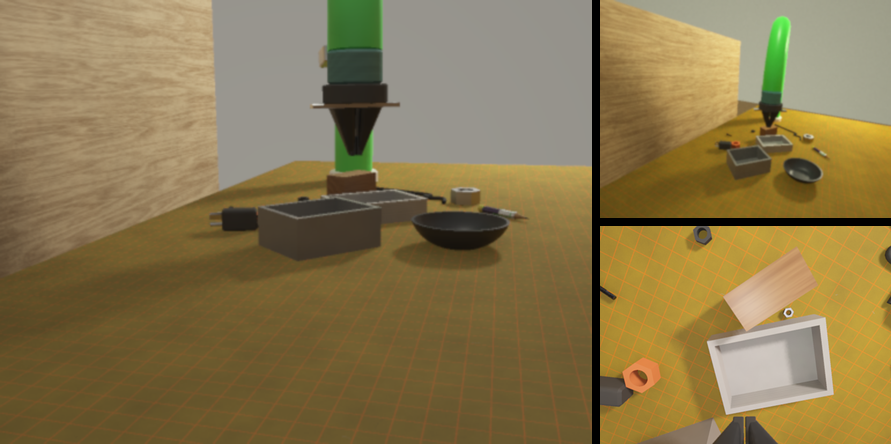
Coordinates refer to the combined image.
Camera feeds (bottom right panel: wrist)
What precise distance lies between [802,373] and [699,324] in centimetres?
13.5

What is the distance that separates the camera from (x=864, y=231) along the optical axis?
18.8cm

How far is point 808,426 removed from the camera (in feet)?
0.790

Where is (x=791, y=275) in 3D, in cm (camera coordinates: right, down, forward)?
(3.7, -4.9, 14.8)

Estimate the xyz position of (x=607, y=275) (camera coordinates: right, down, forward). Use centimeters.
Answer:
(-14.8, -6.3, 19.4)

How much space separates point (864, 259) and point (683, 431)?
290 mm

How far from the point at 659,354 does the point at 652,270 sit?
95 mm

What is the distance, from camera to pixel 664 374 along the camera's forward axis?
22.1 centimetres

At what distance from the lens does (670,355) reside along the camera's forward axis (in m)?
0.215

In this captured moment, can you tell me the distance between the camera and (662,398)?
0.228 metres

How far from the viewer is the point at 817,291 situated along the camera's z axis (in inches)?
7.92

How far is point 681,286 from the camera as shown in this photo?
198 millimetres

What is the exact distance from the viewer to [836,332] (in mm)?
212

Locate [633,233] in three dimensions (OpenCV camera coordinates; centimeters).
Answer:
(-11.5, -10.4, 18.5)

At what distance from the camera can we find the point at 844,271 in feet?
0.646

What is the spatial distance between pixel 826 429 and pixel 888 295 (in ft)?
0.595

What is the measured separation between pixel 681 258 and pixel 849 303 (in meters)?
0.190

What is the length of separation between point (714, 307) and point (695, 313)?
2.3cm
